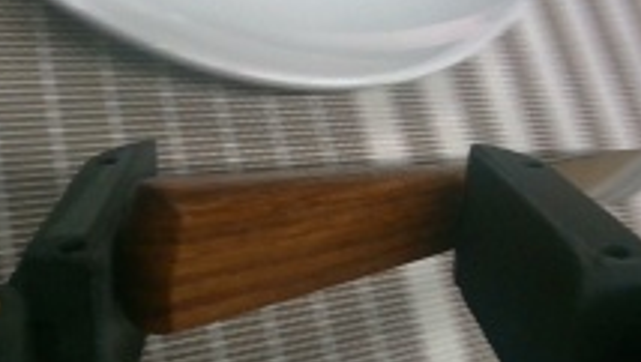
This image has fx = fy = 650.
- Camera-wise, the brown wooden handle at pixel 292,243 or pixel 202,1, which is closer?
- the brown wooden handle at pixel 292,243
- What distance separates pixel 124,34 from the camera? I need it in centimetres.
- 12.5 cm
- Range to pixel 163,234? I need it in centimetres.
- 7.8 cm
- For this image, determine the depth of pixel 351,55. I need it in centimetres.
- 15.4 cm
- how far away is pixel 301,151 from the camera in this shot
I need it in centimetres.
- 15.8 cm
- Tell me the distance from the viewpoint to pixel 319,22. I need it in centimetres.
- 15.9 cm
